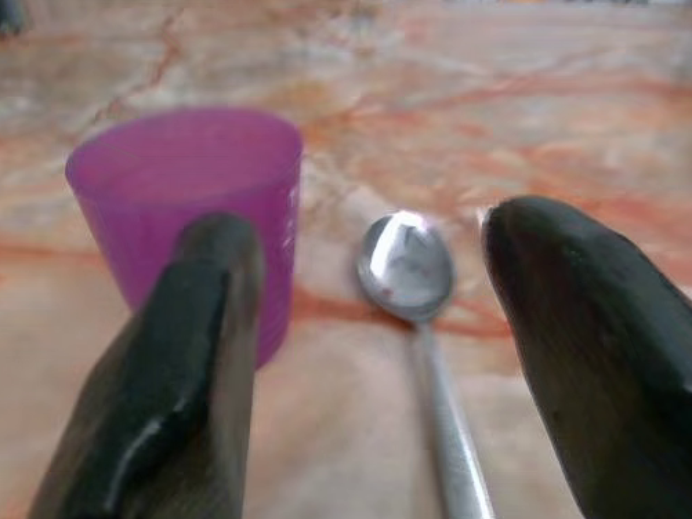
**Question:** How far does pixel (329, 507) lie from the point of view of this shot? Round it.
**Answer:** Approximately 17 centimetres

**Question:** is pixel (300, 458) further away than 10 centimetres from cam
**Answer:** Yes

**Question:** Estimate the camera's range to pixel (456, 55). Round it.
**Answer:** Approximately 58 centimetres

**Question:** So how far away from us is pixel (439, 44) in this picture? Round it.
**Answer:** Approximately 62 centimetres

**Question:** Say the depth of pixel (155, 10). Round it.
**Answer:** Approximately 82 centimetres

